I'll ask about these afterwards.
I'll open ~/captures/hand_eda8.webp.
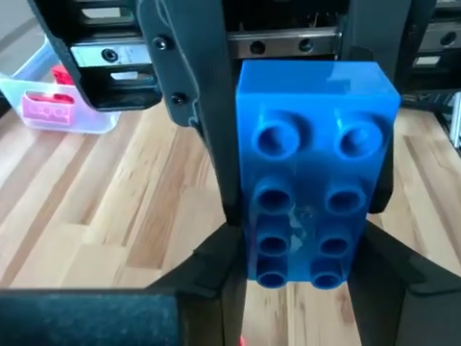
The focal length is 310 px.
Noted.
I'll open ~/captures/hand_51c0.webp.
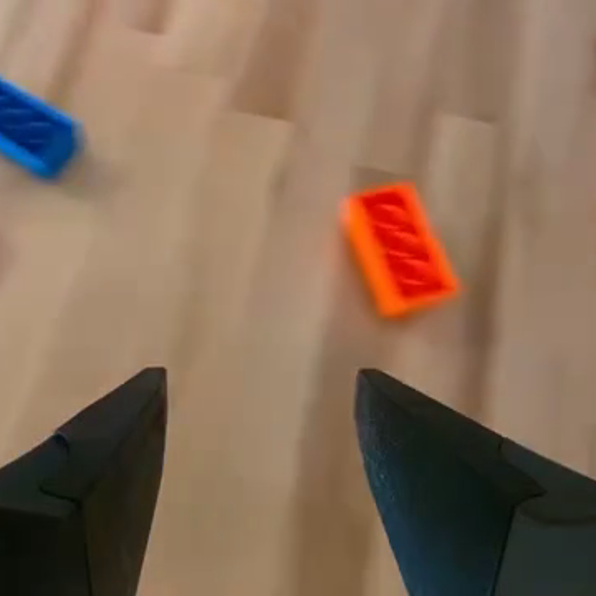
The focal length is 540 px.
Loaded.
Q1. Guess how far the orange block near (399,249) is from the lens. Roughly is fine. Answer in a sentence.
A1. The camera's distance to the orange block near (399,249) comes out to 27 centimetres.

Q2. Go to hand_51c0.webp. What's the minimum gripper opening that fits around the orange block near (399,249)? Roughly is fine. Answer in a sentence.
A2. The estimated width of the orange block near (399,249) is 4 centimetres.

